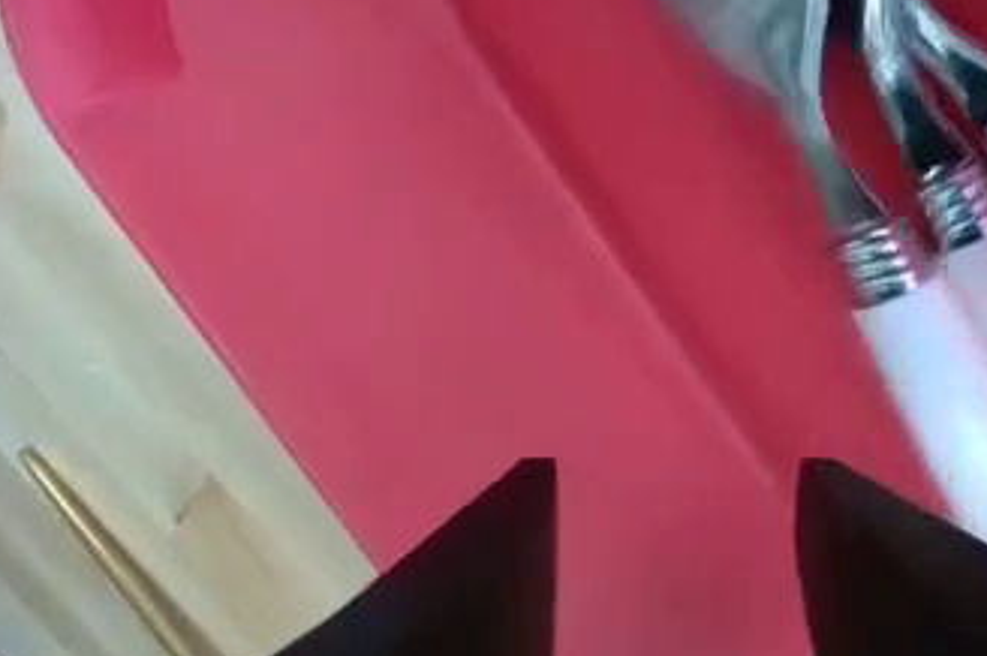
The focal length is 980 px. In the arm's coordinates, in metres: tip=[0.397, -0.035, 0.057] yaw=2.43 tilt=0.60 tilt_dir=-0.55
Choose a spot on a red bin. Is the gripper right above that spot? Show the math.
Red bin: at (251, 200)
Spot straight below the gripper: (862, 341)
Offset right in the picture ≈ -0.063 m
Offset up in the picture ≈ 0.025 m
Picture right, in the arm's axes = (cos(yaw), sin(yaw)) = (cos(2.43), sin(2.43)) = (-0.757, 0.653)
Picture up, in the arm's axes = (-sin(yaw), cos(yaw)) = (-0.653, -0.757)
Move = offset right * picture right + offset up * picture up = -0.063 * (-0.757, 0.653) + 0.025 * (-0.653, -0.757) = (0.031, -0.060) m
Goal = tip + move = (0.397, -0.035) + (0.031, -0.060) = (0.428, -0.095) m
Length of the move = sqrt(0.031^2 + (-0.060)^2) = 0.068 m
Lined up (within 0.02 m)? 0.068 >= 0.02, so no
